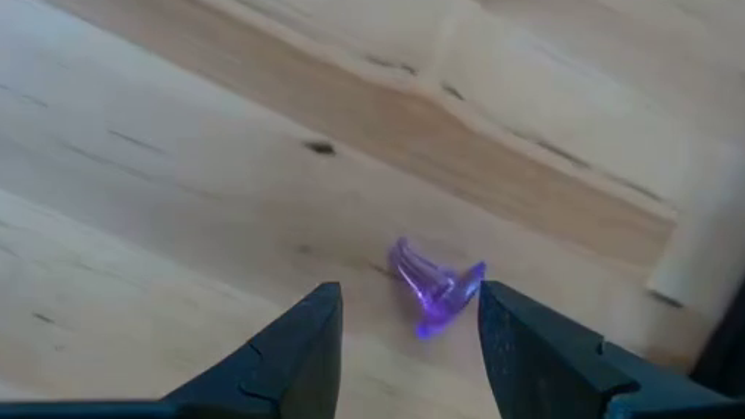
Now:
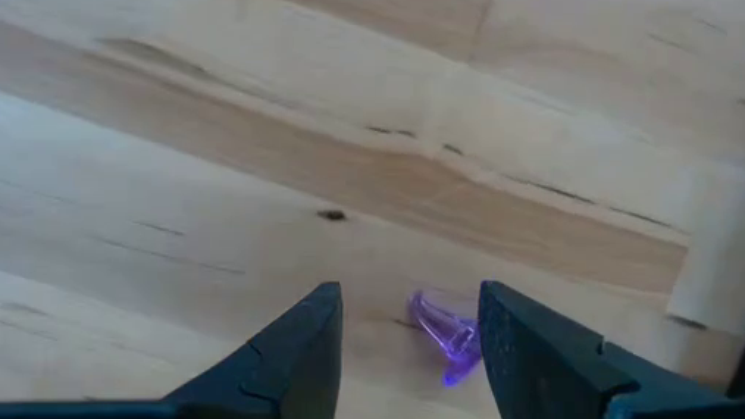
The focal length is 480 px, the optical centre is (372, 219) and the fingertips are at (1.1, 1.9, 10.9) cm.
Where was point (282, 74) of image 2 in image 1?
out of view
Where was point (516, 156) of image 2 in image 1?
[518, 109]
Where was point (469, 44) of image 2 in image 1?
out of view
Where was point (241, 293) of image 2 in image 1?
[217, 222]
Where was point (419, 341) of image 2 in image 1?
[397, 291]
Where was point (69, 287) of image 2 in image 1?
[32, 197]
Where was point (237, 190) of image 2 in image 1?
[225, 111]
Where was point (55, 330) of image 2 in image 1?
[11, 241]
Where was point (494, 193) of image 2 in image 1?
[491, 144]
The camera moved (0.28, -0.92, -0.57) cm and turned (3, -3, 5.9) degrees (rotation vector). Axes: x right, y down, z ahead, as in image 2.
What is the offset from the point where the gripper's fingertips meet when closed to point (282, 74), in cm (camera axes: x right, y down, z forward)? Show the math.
Same point in image 1: out of view, so can't triangulate
Depth by eye ≈ 12.1 cm
Right of the camera = (x − centre x) × depth / focal length = (282 − 372) × 12.1 / 480 = -2.3 cm
Down from the camera = (y − centre y) × depth / focal length = (74 − 219) × 12.1 / 480 = -3.7 cm
From the fingertips = (right, down, depth) − fingertips = (-2.3, -3.7, 12.1) − (1.1, 1.9, 10.9) = (-3.4, -5.6, 1.2) cm
Would closing now pinch that exact spot? no
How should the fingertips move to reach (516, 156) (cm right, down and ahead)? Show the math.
Same point in image 1: (518, 109)
Lens distortion: small
Without the rotation = (518, 109) rotated by (-3, 3, -5.9) degrees = (533, 118)
Parallax in y = 118 − 156 = -38 px
Pixels from centre = 118 − 219 = -101 px
Depth = (focal length × move down − pixels from centre × move ahead) / parallax = (480 × (-0.92) − (-101) × (-0.57)) / (-38) = (-441.6 − 57.57) / (-38) = -499.17 / (-38) = 13.1 cm
Right of the camera = (x − centre x) × depth / focal length = (516 − 372) × 13.1 / 480 = 3.9 cm
Down from the camera = (y − centre y) × depth / focal length = (156 − 219) × 13.1 / 480 = -1.7 cm
From the fingertips = (right, down, depth) − fingertips = (3.9, -1.7, 13.1) − (1.1, 1.9, 10.9) = (2.8, -3.6, 2.2) cm
Would closing now pinch that exact spot? no
